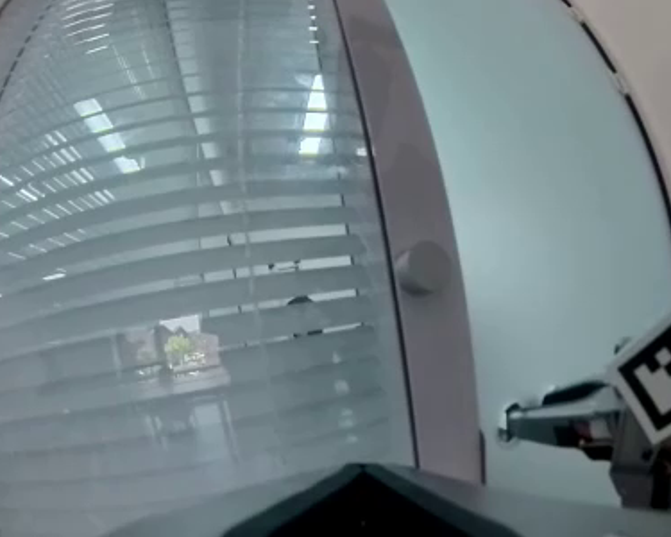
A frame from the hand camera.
**Question:** The small round knob located at (424, 267) — depth (cm)? Just the number.
**Answer:** 15.8

**Question:** What distance is the pale upright post located at (371, 149) from the camera at (cm)? Just the number.
**Answer:** 18.0

**Question:** How far does the surface at (297, 138) lie from the point of view of this shot (cm)? Just the number.
**Answer:** 17.5

**Question:** how far apart the pale upright post located at (371, 149) and the surface at (360, 333)
(in cm) Just the number.
**Answer:** 12.2

**Question:** From the camera, how far is the surface at (215, 410) (cm)? Just the number.
**Answer:** 12.9

**Question:** what depth is the surface at (374, 271) at
(in cm) Just the number.
**Answer:** 16.6

